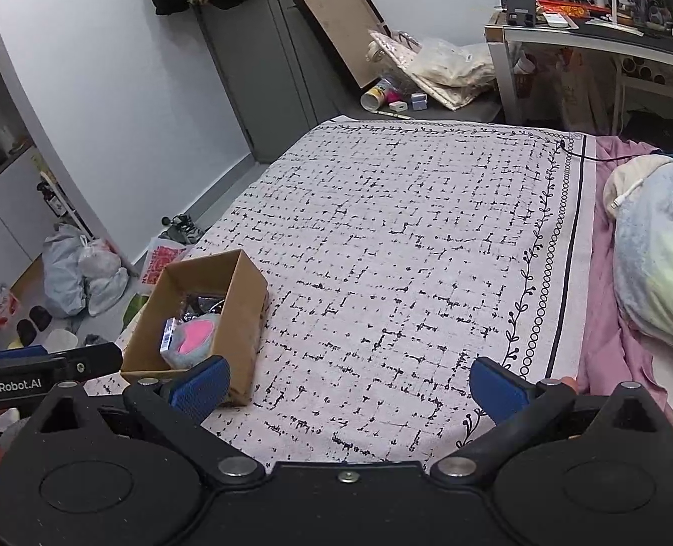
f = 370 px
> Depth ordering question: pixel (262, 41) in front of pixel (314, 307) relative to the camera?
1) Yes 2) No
2)
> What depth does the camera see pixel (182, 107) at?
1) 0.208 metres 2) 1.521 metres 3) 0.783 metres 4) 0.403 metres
2)
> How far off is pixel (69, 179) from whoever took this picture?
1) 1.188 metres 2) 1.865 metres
1)
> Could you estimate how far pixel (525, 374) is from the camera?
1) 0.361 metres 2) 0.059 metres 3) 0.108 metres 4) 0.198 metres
1)
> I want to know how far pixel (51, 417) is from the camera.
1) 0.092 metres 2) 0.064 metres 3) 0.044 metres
2)
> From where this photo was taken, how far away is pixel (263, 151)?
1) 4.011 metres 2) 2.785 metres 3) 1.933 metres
3)
